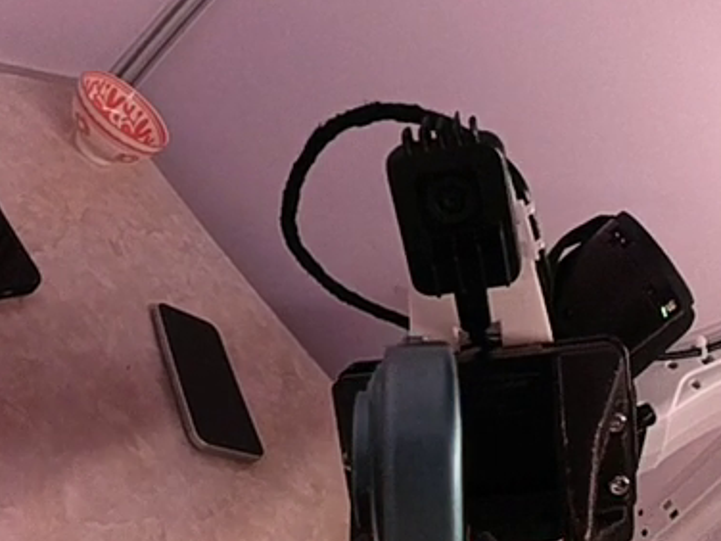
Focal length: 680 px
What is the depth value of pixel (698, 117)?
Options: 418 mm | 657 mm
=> 657 mm
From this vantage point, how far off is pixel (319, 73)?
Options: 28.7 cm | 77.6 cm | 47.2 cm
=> 77.6 cm
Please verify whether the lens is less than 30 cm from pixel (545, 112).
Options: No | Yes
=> No
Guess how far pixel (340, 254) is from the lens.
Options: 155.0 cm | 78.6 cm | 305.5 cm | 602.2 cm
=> 78.6 cm
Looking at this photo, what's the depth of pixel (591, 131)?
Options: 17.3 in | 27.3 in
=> 27.3 in
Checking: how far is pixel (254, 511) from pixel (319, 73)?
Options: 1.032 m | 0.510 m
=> 0.510 m
